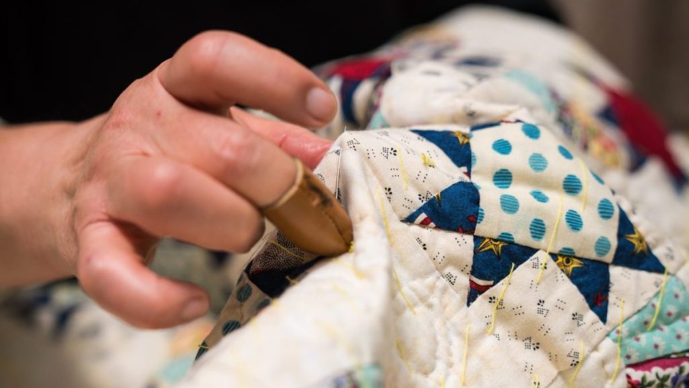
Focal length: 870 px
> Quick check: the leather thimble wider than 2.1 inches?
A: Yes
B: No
B
